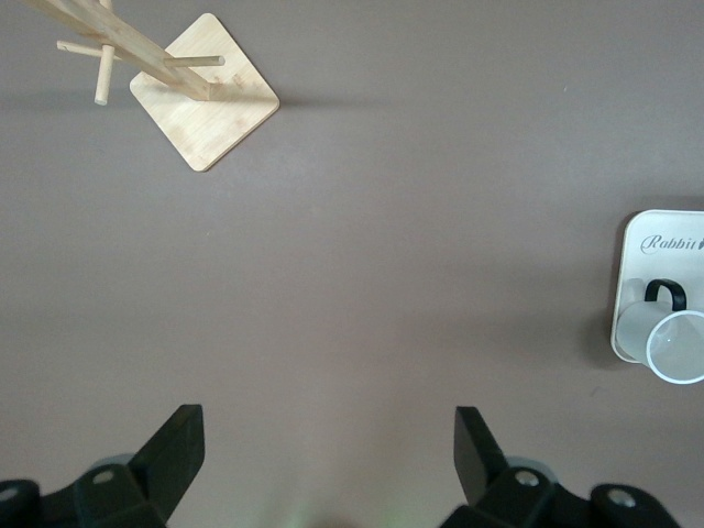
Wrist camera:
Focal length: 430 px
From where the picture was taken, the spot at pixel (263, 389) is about 26.2 inches away.
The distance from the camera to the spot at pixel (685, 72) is 22.4 inches.
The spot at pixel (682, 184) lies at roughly 23.1 inches from the camera.
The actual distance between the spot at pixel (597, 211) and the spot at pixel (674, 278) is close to 5.8 inches.
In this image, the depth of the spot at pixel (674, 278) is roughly 23.8 inches.
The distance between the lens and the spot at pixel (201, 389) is 26.4 inches.
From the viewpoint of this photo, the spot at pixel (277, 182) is 24.4 inches away.
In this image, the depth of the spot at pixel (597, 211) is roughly 23.6 inches.
